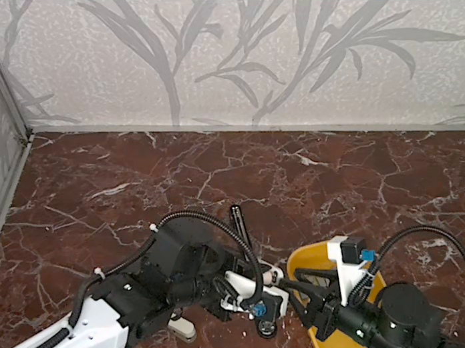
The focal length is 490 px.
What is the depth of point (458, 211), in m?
1.089
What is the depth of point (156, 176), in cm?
115.0
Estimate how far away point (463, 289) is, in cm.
96.7
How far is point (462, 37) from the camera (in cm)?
109.0
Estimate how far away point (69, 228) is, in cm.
105.5
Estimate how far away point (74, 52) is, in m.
1.101
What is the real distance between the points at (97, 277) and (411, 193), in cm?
76.6
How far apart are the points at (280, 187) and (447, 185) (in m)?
0.387
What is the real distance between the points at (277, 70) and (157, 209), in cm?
42.6
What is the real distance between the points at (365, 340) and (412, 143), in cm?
66.4
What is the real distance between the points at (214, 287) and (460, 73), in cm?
84.4
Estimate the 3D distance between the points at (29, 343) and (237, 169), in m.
0.725
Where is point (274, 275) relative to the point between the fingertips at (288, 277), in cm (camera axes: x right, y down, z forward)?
-2.0, -0.2, 0.6
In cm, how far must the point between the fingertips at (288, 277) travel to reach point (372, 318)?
14.6
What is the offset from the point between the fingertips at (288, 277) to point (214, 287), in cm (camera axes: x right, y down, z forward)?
-11.2, -0.6, -9.5
